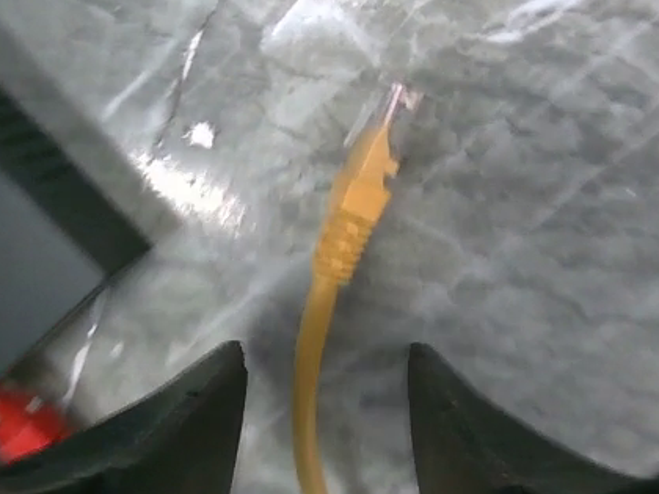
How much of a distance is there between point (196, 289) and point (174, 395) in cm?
5.3

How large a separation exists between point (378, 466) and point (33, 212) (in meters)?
0.106

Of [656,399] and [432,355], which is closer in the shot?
[432,355]

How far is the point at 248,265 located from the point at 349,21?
0.060 meters

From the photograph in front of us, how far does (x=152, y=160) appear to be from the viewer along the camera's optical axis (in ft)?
0.478

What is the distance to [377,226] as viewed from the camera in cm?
14.5

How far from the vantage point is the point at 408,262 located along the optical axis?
0.146m

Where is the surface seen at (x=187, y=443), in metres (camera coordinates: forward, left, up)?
(0.096, 0.022, -0.031)

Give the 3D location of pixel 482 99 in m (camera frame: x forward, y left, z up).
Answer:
(0.134, -0.033, 0.032)

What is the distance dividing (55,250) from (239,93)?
0.168 ft

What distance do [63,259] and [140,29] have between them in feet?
0.173

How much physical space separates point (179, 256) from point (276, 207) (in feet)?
0.090

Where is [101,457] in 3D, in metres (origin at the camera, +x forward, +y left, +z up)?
(0.078, 0.029, -0.027)

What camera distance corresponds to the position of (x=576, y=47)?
0.425ft

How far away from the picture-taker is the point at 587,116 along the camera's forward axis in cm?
13.3

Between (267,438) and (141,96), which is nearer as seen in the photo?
(141,96)

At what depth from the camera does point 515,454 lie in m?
0.079

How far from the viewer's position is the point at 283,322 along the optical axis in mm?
154

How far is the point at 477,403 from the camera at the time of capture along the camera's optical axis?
0.327ft

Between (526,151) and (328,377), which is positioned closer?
(526,151)

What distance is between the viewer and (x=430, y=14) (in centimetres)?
13.1
